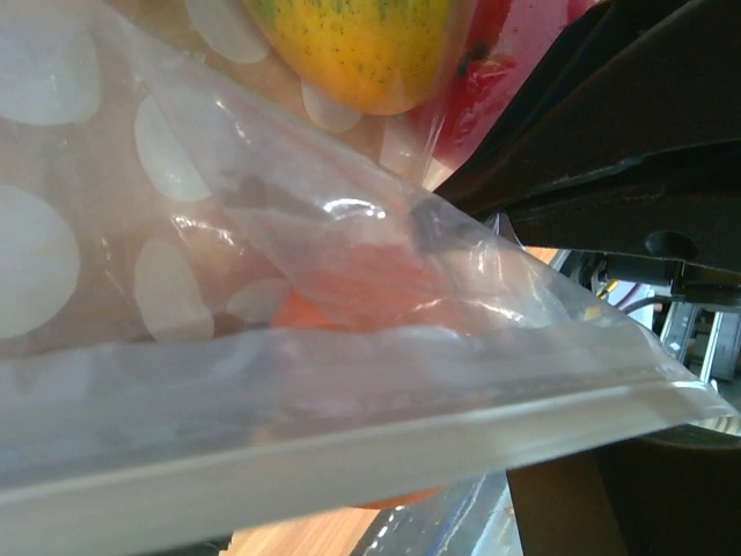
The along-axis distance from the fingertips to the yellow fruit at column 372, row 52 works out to 1.4 in.
